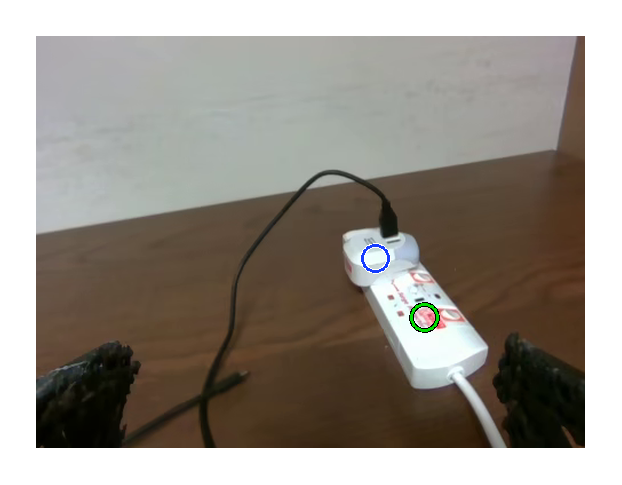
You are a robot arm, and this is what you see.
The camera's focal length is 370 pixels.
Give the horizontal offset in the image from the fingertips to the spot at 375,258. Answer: right: 6.0 centimeters
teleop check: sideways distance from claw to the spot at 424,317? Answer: right: 9.3 centimeters
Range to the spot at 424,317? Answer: ~29.9 centimeters
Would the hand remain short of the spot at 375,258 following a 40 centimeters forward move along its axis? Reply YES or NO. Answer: NO
